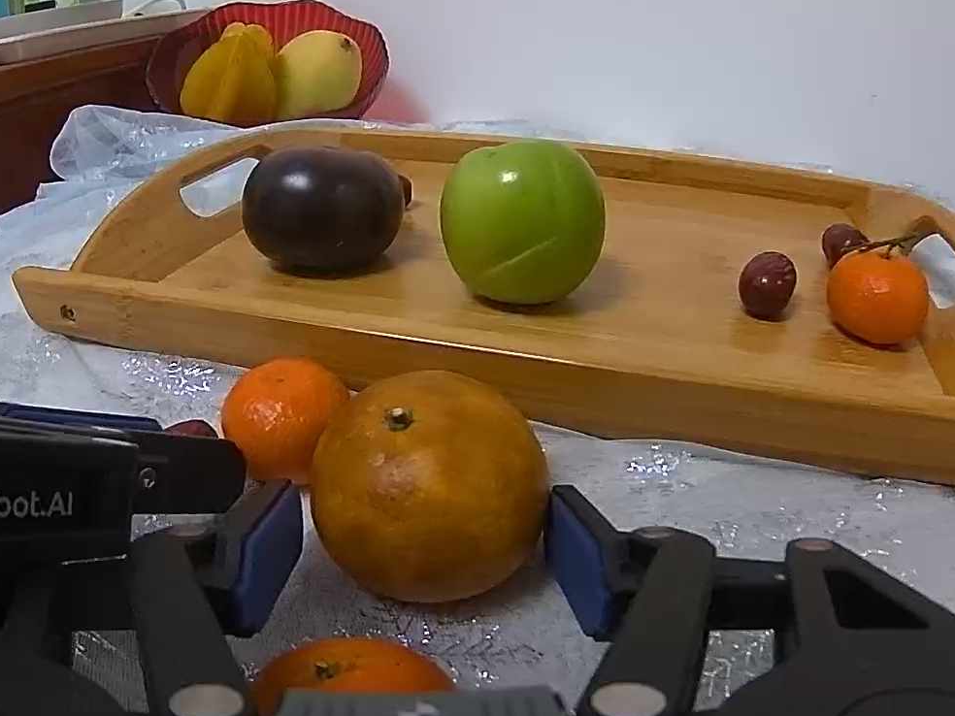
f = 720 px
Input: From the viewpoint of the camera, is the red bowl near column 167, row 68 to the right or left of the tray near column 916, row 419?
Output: left
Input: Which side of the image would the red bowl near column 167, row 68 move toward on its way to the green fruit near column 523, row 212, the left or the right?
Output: right
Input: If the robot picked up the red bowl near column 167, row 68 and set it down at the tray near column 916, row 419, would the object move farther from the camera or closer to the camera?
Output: closer
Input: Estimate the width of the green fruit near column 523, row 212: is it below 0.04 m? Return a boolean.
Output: false
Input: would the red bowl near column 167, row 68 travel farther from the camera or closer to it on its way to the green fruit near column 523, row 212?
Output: closer
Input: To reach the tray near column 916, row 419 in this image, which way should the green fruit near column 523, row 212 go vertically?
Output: down
